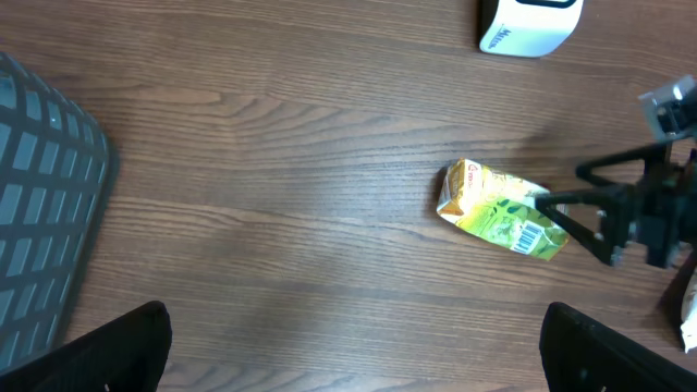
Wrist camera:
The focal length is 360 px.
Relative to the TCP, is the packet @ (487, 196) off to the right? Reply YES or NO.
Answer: YES
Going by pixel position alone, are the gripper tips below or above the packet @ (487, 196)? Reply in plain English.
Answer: In the photo, the gripper tips are below the packet @ (487, 196).
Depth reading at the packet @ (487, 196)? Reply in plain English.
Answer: That's 34.3 cm.
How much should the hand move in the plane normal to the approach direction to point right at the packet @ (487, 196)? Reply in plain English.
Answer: You'd move 13.4 cm right and 7.8 cm down.
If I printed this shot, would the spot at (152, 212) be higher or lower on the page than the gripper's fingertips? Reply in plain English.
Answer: The spot at (152, 212) is higher in the shot.
